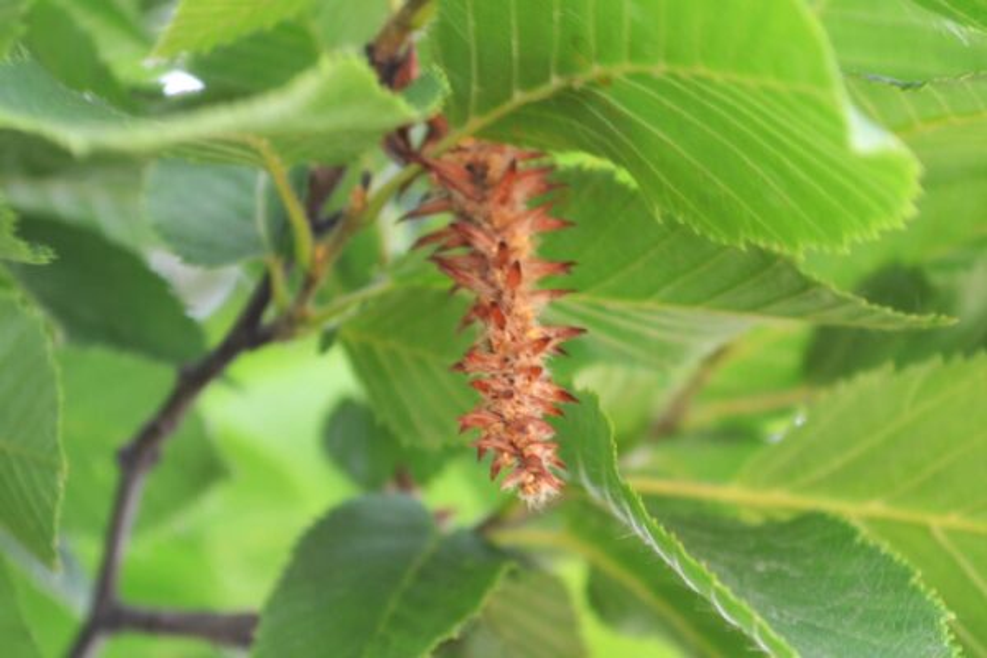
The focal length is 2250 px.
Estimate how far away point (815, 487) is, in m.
0.34
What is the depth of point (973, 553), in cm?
31.4
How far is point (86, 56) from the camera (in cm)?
35.5
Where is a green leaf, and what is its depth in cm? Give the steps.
Position in the image: (678, 282)
Edges: (543, 249), (928, 324)
Apparent size = sqrt((928 - 543)^2 + (324 - 249)^2) = 392 px
True size ≈ 5.3 cm
Distance from the camera = focal length * true size / apparent size = 2250 * 5.3 / 392 = 30.4 cm
